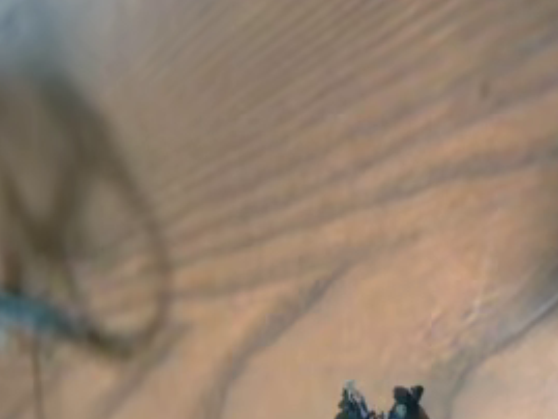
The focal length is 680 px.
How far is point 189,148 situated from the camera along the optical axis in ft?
0.761

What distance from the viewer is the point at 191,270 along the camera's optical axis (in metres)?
0.231

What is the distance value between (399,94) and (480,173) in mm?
31

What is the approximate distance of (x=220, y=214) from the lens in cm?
21.8

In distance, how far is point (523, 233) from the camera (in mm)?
134

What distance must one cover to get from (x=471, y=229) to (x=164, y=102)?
0.446 feet

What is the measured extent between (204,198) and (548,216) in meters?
0.123

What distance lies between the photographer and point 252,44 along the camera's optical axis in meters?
0.206

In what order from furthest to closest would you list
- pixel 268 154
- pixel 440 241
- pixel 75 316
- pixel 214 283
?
pixel 75 316, pixel 214 283, pixel 268 154, pixel 440 241

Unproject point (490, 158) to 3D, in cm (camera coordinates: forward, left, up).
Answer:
(14.0, -4.6, 1.1)

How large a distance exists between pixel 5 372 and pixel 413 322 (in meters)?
0.277

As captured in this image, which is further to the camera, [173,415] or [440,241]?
[173,415]

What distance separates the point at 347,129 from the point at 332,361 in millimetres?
61

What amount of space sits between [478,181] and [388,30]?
0.046 m

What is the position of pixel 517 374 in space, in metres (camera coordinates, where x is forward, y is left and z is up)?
(0.135, -0.050, -0.034)

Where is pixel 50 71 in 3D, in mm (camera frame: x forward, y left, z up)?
(322, 103, 63)

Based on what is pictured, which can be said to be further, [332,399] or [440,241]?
[332,399]

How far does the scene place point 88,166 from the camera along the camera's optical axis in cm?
29.1

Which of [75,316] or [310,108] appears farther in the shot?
[75,316]

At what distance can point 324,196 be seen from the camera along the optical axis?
0.181 metres

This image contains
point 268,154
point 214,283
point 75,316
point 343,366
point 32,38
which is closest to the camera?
point 343,366

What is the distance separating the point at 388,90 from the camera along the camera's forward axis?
16.3 centimetres

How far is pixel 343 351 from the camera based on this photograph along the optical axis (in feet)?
0.572
